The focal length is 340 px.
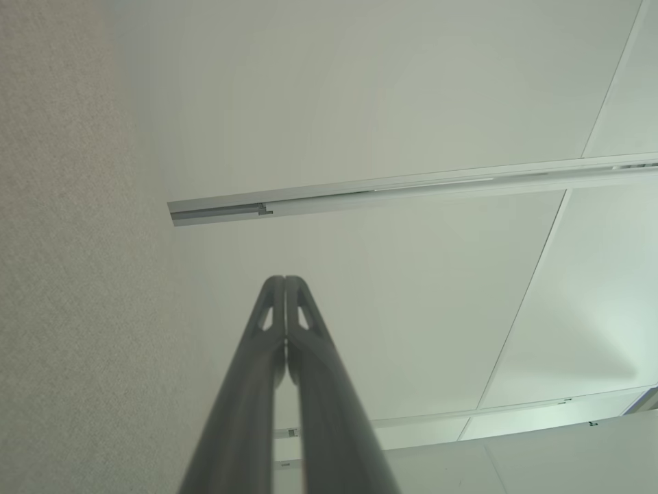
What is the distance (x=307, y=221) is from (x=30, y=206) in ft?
2.217

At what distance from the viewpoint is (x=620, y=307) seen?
1179 millimetres

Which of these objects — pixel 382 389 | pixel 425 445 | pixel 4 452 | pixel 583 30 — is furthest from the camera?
pixel 425 445

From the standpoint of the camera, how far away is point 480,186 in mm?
840

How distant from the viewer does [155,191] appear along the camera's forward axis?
392mm

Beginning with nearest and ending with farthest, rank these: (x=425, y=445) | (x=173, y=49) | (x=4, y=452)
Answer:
(x=4, y=452)
(x=173, y=49)
(x=425, y=445)

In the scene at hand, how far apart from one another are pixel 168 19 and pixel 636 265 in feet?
4.526

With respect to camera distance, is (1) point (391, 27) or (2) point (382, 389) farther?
(2) point (382, 389)

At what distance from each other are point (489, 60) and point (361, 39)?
0.851ft

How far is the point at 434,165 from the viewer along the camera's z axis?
0.806 m

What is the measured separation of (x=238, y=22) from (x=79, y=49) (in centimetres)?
42.4

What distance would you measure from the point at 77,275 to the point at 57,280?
2.0cm

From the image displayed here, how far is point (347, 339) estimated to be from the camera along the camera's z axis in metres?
1.072

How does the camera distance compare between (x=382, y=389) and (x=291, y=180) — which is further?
(x=382, y=389)

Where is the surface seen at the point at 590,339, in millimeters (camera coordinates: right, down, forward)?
(925, 328, 1256)

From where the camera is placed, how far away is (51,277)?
0.594ft

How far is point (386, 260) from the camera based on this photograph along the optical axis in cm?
93.4

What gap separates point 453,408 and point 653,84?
47.03 inches

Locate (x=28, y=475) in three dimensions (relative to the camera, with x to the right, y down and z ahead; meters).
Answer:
(-0.158, 0.121, 0.149)

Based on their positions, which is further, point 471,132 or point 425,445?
point 425,445

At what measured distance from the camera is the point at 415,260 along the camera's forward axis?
3.107ft

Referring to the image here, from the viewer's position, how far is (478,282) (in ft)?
3.346

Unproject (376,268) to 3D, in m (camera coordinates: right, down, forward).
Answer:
(0.128, 0.059, 0.942)
